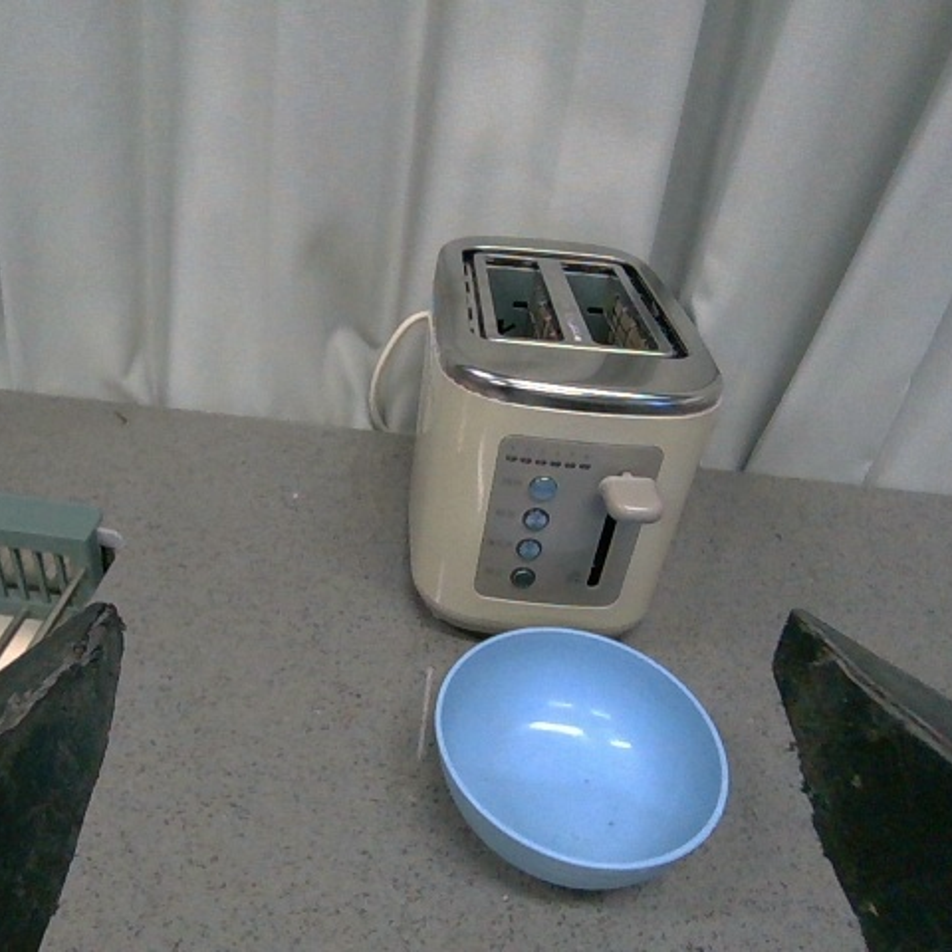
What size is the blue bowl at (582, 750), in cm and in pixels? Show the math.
Physical size ≈ 13.5 cm
Opposite edges: (503, 635), (656, 876)
Apparent size = √((656 − 503)² + (876 − 635)²) = 285 px
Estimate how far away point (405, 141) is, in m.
0.574
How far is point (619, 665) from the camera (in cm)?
41.7
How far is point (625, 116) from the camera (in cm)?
52.8
